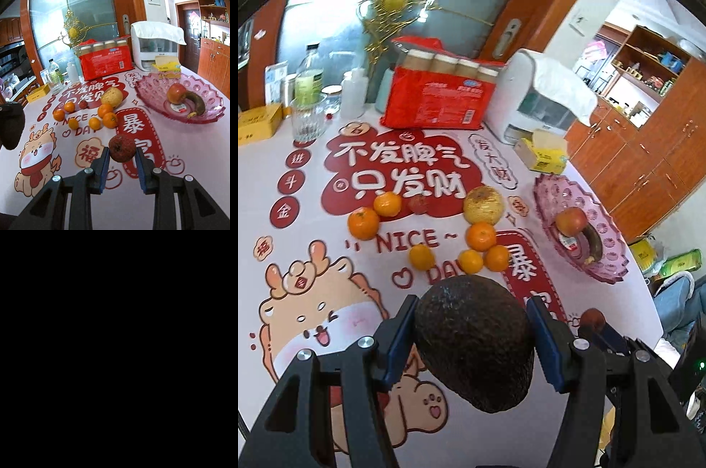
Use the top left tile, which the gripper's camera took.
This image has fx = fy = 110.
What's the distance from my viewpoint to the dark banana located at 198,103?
~0.239 m.
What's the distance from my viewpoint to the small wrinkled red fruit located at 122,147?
~0.107 m.
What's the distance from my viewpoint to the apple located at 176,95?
~0.276 m.
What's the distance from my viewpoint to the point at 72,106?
~0.361 m.
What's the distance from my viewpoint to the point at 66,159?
~0.232 m.
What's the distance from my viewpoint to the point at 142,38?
~0.433 m.
